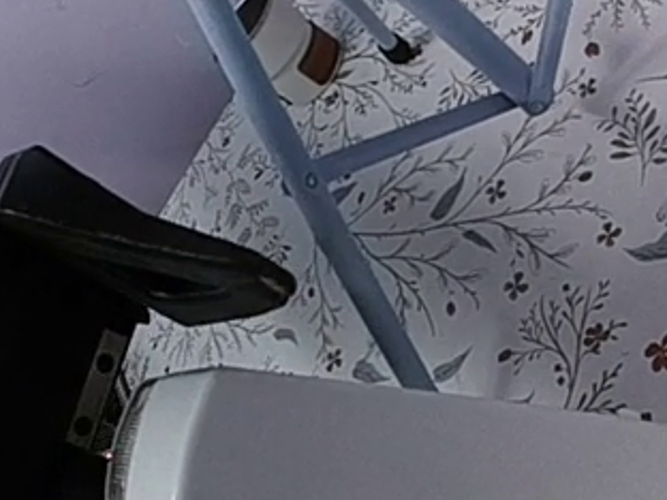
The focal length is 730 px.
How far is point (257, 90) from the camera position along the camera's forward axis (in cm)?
25.2

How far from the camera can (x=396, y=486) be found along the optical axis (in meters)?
0.148

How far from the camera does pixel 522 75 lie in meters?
0.333

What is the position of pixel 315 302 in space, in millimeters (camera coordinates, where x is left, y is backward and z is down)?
(12, -477, 34)

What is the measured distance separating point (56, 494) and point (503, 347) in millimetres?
225

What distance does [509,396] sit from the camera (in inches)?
12.96

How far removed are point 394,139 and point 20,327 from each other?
0.180 metres

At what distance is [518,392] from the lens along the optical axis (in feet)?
1.070

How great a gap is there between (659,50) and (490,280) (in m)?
0.149

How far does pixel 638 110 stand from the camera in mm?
335

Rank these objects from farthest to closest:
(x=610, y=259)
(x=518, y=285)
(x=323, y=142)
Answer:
(x=323, y=142)
(x=518, y=285)
(x=610, y=259)

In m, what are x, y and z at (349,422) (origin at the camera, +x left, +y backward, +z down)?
(-0.003, -0.150, 0.036)

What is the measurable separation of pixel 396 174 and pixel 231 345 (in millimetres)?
179

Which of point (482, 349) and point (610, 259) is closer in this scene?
point (610, 259)

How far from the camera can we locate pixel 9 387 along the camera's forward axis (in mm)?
176

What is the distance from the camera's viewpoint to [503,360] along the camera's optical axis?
1.113 feet

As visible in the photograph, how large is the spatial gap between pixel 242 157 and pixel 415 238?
0.907 feet

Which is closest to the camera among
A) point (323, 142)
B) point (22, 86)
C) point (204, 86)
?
point (323, 142)

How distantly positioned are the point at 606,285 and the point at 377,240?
0.172m

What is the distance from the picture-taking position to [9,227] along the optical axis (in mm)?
172

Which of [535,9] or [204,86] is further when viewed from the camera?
[204,86]

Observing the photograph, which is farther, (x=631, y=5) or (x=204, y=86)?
(x=204, y=86)

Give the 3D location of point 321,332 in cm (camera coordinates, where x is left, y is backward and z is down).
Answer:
(0.8, -45.9, 5.2)
